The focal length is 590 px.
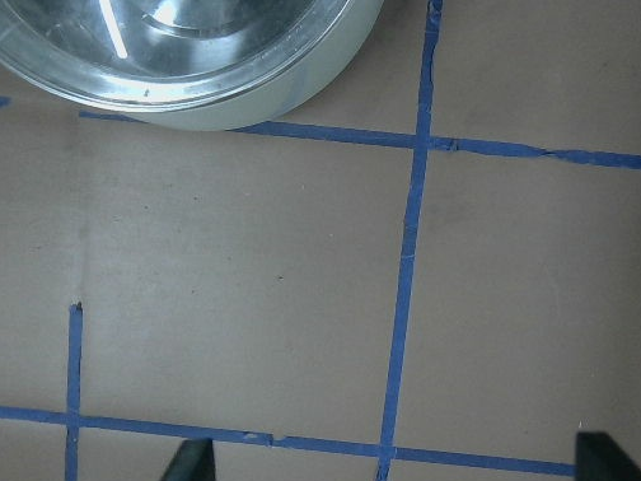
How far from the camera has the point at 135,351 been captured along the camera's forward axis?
46.1 centimetres

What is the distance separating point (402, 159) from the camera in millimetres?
426

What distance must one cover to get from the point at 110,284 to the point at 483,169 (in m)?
0.29

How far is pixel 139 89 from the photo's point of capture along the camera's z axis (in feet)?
0.97

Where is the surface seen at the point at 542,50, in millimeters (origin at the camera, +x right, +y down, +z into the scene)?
(156, -134, 408)

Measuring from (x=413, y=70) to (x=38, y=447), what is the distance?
1.343ft

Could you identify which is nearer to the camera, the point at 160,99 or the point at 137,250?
the point at 160,99

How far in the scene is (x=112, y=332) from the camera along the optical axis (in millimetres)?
460

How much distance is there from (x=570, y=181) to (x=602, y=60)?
0.285 ft

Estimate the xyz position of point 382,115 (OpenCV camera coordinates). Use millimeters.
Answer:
(44, -90, 423)

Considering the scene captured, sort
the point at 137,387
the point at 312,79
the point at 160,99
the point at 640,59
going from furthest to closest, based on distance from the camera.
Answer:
the point at 137,387, the point at 640,59, the point at 312,79, the point at 160,99

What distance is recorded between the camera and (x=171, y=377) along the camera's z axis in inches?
18.18

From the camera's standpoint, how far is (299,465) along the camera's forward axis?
46.4 cm

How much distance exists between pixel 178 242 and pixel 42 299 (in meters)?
0.12

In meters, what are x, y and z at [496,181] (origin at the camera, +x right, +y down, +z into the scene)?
(0.128, -0.043, 0.423)

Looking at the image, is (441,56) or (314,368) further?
(314,368)

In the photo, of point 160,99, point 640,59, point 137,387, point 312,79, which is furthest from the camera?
point 137,387

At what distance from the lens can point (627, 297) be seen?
0.43 m

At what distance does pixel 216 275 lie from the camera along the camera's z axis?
1.470ft

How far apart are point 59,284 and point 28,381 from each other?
82 millimetres

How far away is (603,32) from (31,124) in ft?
1.36

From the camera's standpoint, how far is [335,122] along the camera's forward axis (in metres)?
0.43

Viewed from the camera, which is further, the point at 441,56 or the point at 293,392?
the point at 293,392
